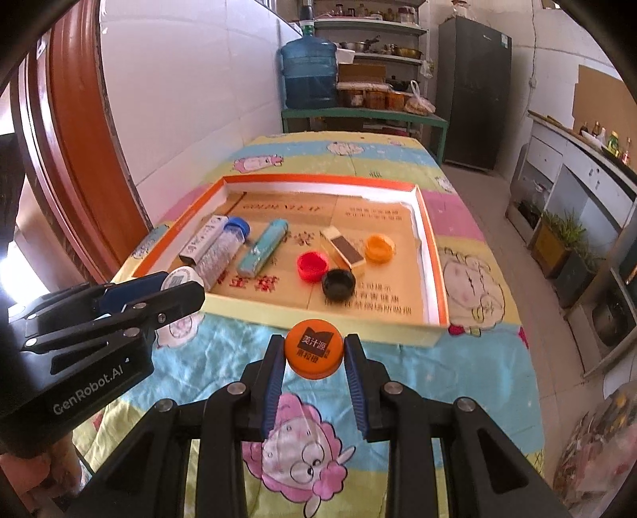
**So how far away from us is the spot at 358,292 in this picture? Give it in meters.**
0.221 meters

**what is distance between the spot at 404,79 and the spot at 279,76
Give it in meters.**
1.566 meters

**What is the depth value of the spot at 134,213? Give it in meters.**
0.288 meters

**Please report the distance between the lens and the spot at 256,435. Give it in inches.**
2.5 inches

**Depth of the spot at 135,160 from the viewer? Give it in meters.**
0.264 meters

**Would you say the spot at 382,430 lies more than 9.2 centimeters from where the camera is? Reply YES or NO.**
NO

